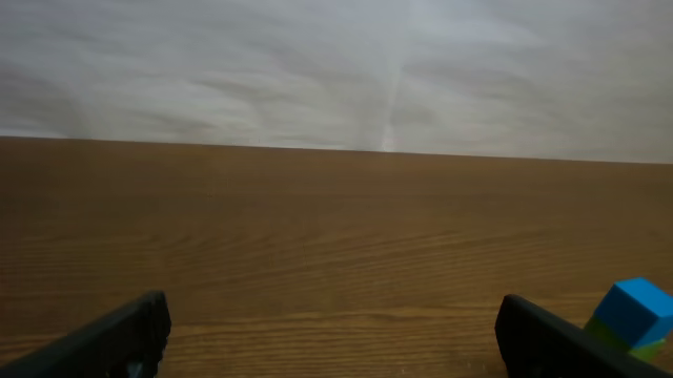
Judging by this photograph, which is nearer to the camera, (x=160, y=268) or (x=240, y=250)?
(x=160, y=268)

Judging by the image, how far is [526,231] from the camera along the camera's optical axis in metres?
0.490

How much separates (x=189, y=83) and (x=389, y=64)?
0.341 m

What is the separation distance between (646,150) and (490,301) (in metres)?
0.787

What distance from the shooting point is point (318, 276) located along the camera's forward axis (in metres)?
0.360

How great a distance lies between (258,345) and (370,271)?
0.147m

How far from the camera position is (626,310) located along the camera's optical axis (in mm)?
272

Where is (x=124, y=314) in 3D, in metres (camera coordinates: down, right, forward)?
(0.030, -0.049, 0.081)

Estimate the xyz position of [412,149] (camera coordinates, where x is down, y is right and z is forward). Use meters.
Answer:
(-0.082, 0.172, 0.698)

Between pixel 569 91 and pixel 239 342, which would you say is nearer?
pixel 239 342

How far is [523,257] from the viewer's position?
1.425 feet

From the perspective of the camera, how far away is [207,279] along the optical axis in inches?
13.25

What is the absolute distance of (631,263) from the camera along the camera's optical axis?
45.6 centimetres

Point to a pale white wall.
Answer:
[315, 63]

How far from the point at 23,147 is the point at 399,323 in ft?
1.987

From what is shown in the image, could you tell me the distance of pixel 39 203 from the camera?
410mm

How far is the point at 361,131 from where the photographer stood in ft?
2.158

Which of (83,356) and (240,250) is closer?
(83,356)
